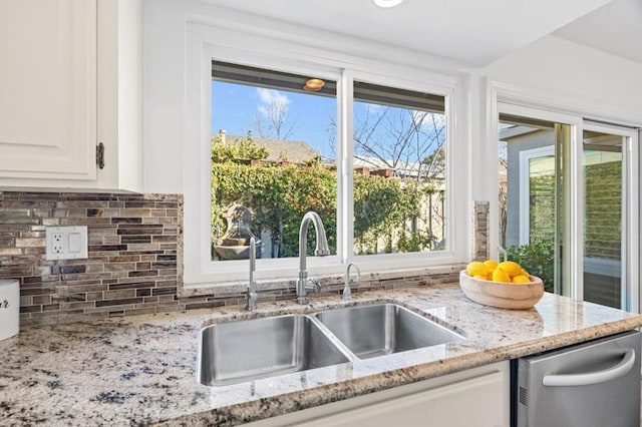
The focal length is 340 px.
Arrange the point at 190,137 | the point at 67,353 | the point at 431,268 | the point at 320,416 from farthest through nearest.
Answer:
the point at 431,268 > the point at 190,137 > the point at 67,353 > the point at 320,416

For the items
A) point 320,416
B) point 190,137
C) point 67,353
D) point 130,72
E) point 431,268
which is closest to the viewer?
point 320,416

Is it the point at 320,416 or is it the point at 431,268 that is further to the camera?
the point at 431,268

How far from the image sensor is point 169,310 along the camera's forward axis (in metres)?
1.33

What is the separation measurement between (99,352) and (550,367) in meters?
1.30

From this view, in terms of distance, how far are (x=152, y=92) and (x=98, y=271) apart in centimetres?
70

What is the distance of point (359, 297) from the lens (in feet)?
5.10

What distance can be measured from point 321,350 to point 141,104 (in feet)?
3.71

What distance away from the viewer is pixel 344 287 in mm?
1563

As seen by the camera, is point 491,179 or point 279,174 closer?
point 279,174

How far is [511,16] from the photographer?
57.7 inches

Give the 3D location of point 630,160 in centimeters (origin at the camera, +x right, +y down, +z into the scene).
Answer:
(247, -42, 273)

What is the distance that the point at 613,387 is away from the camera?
1.12 metres

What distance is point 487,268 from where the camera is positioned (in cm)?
147

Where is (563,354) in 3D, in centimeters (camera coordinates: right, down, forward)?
(75, 44, 105)

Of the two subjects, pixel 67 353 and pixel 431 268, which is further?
pixel 431 268

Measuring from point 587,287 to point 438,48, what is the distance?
2059 millimetres

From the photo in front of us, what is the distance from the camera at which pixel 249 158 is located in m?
1.56

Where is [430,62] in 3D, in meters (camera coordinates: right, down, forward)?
(0.60, -0.82, 1.86)

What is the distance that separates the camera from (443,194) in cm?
198

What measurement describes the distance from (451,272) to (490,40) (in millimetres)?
1183

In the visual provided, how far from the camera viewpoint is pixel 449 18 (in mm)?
1487

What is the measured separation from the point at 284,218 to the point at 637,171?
296 cm
